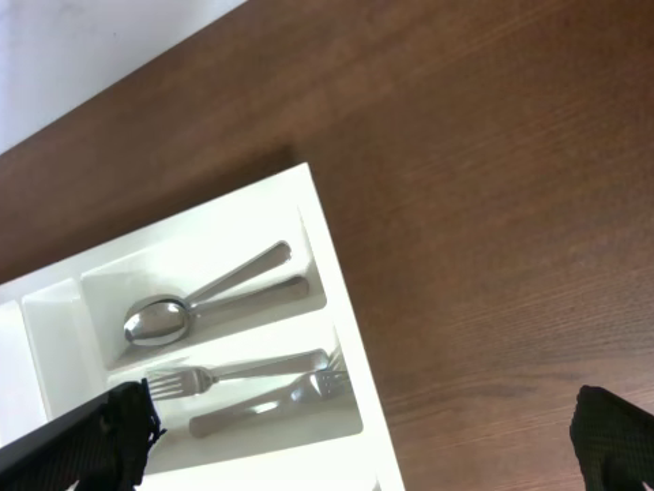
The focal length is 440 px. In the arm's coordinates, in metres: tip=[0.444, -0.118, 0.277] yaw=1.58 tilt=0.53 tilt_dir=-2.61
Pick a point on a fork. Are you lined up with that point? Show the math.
Fork: pixel (187, 382)
Where the gripper would land: (458, 292)
Gap right in the picture ≈ -0.262 m
Gap up in the picture ≈ -0.096 m
Picture right, in the arm's axes = (cos(yaw), sin(yaw)) = (cos(1.58), sin(1.58)) = (-0.009, 1.000)
Picture up, in the arm's axes = (-sin(yaw), cos(yaw)) = (-1.000, -0.009)
Move = gap right × picture right + gap up × picture up = -0.262 × (-0.009, 1.000) + (-0.096) × (-1.000, -0.009) = (0.098, -0.261) m
New position = tip + move = (0.444, -0.118) + (0.098, -0.261) = (0.542, -0.379) m
Distance to move = √(0.098² + (-0.261)²) = 0.279 m
Lined up (within 0.02 m)? 0.279 ≥ 0.02, so no
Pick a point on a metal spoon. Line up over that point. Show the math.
Metal spoon: pixel (160, 318)
Where the gripper would land: (458, 292)
Gap right in the picture ≈ -0.284 m
Gap up in the picture ≈ -0.031 m
Picture right, in the arm's axes = (cos(yaw), sin(yaw)) = (cos(1.58), sin(1.58)) = (-0.009, 1.000)
Picture up, in the arm's axes = (-sin(yaw), cos(yaw)) = (-1.000, -0.009)
Move = gap right × picture right + gap up × picture up = -0.284 × (-0.009, 1.000) + (-0.031) × (-1.000, -0.009) = (0.034, -0.284) m
New position = tip + move = (0.444, -0.118) + (0.034, -0.284) = (0.478, -0.402) m
Distance to move = √(0.034² + (-0.284)²) = 0.286 m
Lined up before the move (within 0.02 m)? 0.286 ≥ 0.02, so no
